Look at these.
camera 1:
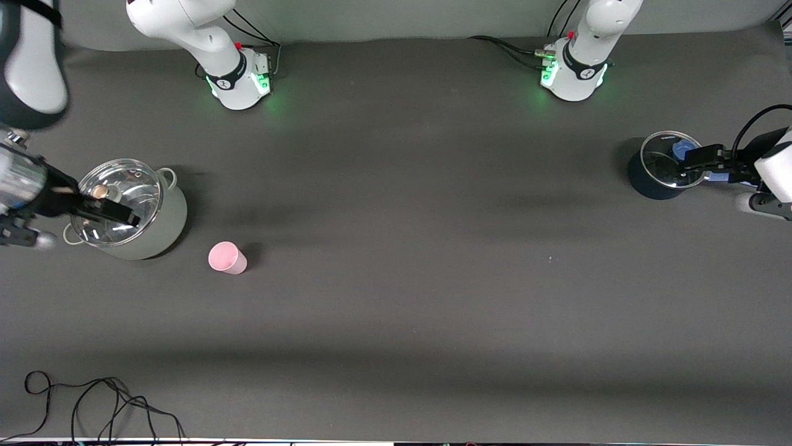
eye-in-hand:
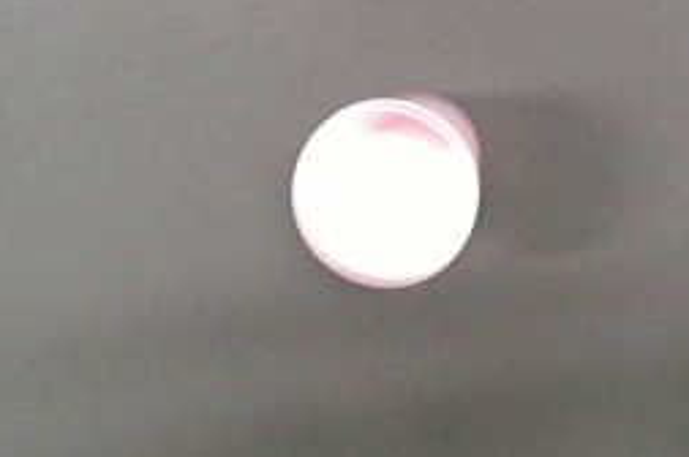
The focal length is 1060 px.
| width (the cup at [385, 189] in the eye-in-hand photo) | 8.2 centimetres |
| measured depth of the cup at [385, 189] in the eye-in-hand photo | 46.4 centimetres |
